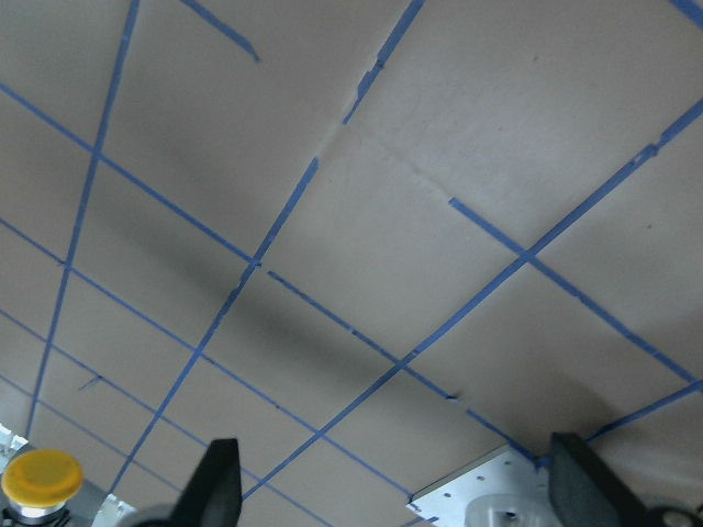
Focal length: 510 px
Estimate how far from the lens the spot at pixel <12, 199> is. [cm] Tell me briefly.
74.4 centimeters.
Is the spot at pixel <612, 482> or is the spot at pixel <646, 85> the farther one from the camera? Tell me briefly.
I think the spot at pixel <646, 85>.
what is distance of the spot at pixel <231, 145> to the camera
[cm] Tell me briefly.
It's about 57.7 centimeters away.
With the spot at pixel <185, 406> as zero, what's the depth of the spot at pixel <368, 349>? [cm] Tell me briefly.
That's about -23.0 centimeters.
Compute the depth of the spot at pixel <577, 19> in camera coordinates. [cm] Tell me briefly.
It's roughly 40.9 centimeters from the lens.
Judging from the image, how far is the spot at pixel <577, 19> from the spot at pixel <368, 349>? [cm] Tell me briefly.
Looks like 45.4 centimeters.
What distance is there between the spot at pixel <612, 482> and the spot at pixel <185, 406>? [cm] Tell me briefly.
Somewhere around 91.2 centimeters.
